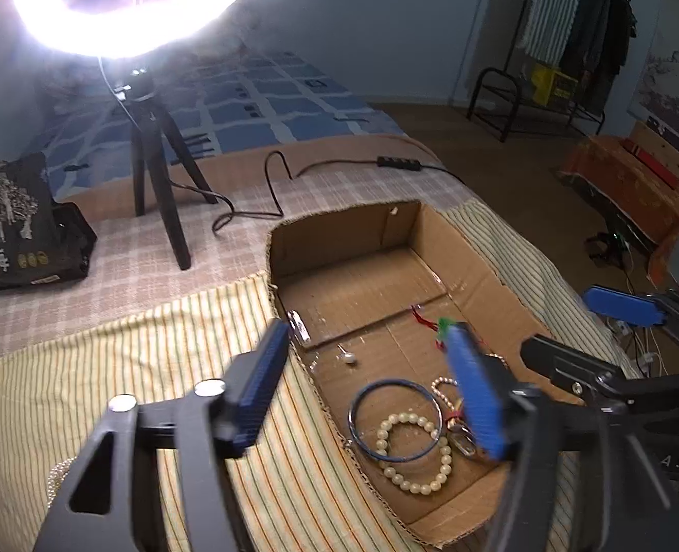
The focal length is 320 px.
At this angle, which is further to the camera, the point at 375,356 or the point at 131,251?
the point at 131,251

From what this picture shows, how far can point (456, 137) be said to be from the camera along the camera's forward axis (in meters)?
1.477

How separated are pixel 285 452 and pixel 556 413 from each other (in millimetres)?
194

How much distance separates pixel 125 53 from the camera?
6.74 inches

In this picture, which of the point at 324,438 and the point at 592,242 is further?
the point at 592,242

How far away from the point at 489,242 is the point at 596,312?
0.733 feet

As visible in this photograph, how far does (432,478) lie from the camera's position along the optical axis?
191 millimetres

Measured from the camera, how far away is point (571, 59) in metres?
1.347

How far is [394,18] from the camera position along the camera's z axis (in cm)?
129.0

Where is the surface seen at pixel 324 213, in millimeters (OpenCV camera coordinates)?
(-13, -55, 280)

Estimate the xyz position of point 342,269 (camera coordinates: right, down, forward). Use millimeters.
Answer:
(3, -7, 317)

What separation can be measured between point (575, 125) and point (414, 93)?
198.8 centimetres

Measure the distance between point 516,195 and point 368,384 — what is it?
1.236 m

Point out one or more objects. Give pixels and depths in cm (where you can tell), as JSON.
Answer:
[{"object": "black bag", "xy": [11, 225]}, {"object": "small pearl earring", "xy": [350, 358], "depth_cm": 25.6}, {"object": "metal bangle", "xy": [365, 402]}, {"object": "pearl strand", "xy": [57, 477]}, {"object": "open cardboard box", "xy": [489, 276], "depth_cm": 26.0}, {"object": "black tripod", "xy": [160, 189], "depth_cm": 27.3}]

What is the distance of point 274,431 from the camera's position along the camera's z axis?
0.701 ft

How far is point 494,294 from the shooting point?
0.847 feet

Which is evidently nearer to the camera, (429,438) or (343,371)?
(429,438)

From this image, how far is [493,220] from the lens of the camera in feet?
1.304
